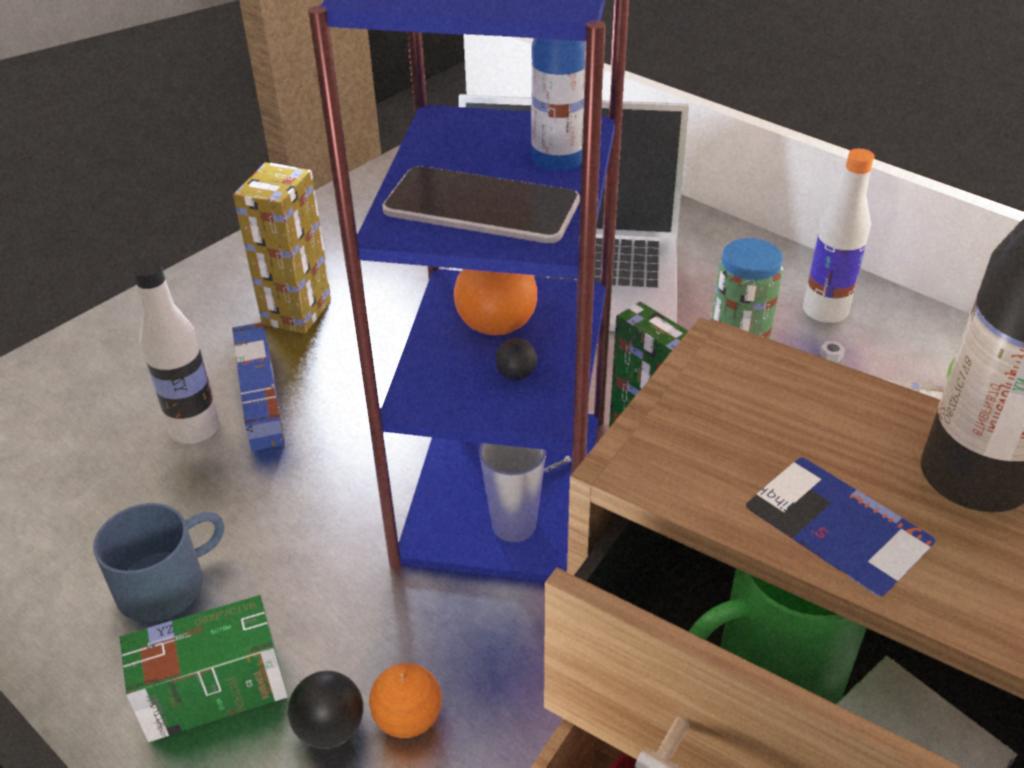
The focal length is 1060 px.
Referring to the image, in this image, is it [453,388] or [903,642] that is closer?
[903,642]

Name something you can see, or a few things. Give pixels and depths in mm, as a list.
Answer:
- mug (146, 547): 1106 mm
- phone (483, 204): 871 mm

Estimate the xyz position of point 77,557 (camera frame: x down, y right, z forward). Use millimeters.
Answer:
(183, -459, 1120)

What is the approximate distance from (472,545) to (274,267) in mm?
464

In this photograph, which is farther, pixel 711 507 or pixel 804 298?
pixel 804 298

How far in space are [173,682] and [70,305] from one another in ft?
5.767

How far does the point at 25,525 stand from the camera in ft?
3.786

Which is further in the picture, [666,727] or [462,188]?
[462,188]

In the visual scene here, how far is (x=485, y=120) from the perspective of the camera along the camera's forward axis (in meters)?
0.995

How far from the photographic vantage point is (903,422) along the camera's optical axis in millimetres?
627

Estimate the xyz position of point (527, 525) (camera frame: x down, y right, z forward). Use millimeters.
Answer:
(146, 16, 1096)

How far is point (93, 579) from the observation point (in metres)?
1.098

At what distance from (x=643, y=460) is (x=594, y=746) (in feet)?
0.851

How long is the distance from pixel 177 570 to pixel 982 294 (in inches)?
31.18

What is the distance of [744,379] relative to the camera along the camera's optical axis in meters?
0.658

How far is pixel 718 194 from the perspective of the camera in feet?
5.212

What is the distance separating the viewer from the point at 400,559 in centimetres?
110.0

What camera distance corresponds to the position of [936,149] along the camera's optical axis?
115.20 inches
